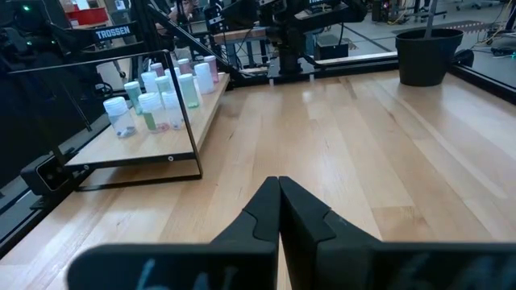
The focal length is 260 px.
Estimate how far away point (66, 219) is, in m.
0.34
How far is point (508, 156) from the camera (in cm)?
31.7
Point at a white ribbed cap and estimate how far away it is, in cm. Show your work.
Position in the image: (115, 105)
Edges: (106, 109), (125, 103)
Size in the image = √((125 - 106)² + (109 - 103)²) = 20 px
Real size ≈ 3.1 cm
Depth = focal length × real size / size in the image = 260 × 3.1 / 20 = 40.3 cm
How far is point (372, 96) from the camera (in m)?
0.55
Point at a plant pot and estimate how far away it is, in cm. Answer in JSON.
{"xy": [425, 55], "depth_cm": 51.5}
